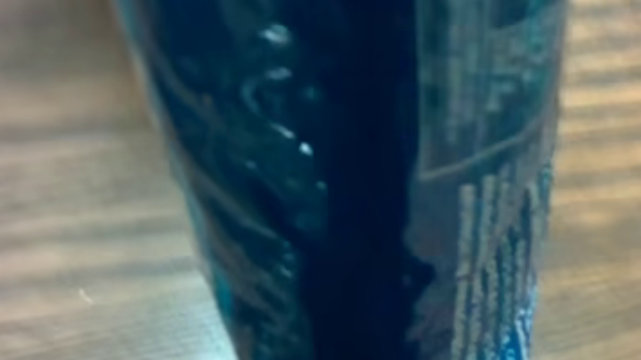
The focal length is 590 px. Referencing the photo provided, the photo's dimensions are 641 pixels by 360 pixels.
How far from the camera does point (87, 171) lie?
122 millimetres

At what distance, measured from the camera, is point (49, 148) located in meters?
0.12

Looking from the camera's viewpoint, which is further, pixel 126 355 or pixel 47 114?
pixel 126 355

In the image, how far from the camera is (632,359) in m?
0.14

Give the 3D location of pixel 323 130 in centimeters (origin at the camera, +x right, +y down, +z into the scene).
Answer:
(0.1, -1.0, 11.8)

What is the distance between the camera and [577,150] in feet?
0.40

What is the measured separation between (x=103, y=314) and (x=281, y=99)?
62 millimetres

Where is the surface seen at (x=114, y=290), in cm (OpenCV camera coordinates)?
(-4.4, 2.4, 13.1)

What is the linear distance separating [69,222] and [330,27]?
6.6 centimetres

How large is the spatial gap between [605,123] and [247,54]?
0.249 feet

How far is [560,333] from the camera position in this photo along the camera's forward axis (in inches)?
5.52

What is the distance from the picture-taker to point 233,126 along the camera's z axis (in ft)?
0.39

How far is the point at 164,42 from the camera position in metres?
0.11

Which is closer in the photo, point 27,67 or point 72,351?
point 27,67

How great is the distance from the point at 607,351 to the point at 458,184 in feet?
0.23

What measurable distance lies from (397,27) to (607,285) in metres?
0.08

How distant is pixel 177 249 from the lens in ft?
0.42

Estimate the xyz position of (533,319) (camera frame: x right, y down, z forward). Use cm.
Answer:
(5.3, 3.5, 13.8)

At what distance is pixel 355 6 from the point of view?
113 millimetres

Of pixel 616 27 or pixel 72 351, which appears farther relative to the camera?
pixel 72 351

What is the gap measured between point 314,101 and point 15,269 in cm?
7.2
